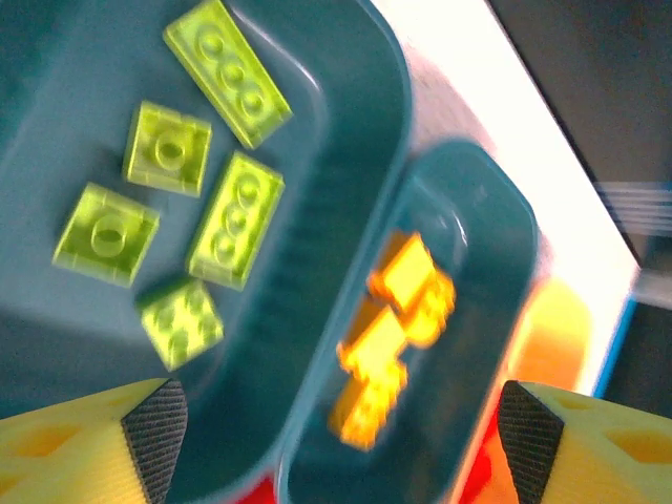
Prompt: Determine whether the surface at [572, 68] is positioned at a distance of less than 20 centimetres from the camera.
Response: no

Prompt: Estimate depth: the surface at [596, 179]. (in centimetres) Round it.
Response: 48 centimetres

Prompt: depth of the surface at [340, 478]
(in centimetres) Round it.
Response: 29 centimetres

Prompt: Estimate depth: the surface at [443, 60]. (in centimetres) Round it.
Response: 31 centimetres

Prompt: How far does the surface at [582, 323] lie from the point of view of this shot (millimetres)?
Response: 392 millimetres

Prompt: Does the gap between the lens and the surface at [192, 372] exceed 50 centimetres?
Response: no

